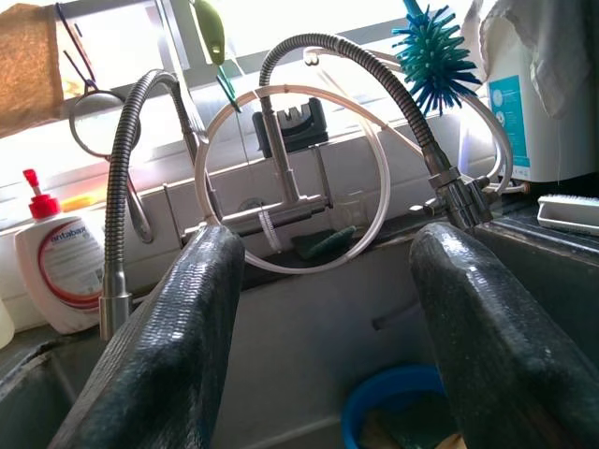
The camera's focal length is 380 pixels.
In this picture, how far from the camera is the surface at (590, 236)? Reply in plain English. 317 mm.
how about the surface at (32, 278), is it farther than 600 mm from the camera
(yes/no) no
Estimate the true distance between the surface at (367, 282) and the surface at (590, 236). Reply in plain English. About 233 mm, straight-line.
